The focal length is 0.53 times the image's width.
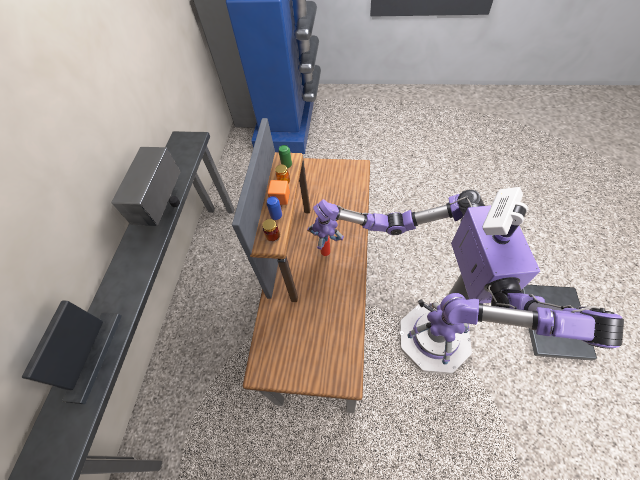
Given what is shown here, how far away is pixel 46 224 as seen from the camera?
1.74 metres

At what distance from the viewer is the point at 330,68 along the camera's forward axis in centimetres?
426.4

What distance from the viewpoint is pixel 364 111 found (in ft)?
13.49

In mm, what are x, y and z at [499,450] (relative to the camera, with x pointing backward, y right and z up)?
(-2250, 1151, -1350)

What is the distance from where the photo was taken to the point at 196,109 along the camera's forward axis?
10.630 feet

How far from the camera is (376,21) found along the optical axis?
3.76 m

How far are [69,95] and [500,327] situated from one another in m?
3.15

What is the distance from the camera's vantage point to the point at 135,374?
8.287 ft

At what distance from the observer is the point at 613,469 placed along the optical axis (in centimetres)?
216.2

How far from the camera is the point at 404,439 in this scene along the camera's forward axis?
231.5 cm

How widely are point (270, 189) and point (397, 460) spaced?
1908 millimetres

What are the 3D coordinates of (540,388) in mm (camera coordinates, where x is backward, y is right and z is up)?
(-2428, 1526, -1027)

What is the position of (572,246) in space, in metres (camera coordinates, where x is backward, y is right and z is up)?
(-3.000, 2.158, -0.056)

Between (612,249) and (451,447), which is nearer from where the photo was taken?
(451,447)

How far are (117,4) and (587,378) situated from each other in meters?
3.94

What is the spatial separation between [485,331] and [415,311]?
1.753 ft

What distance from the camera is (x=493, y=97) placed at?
410.4 centimetres

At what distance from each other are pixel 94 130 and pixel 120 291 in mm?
939

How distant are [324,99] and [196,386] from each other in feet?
11.17

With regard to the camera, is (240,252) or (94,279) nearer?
(94,279)

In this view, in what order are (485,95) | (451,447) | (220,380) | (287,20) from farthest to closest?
(485,95) > (287,20) > (220,380) > (451,447)

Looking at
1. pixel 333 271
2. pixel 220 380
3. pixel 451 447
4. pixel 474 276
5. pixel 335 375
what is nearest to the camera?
pixel 474 276

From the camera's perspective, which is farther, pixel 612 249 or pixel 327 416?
pixel 612 249
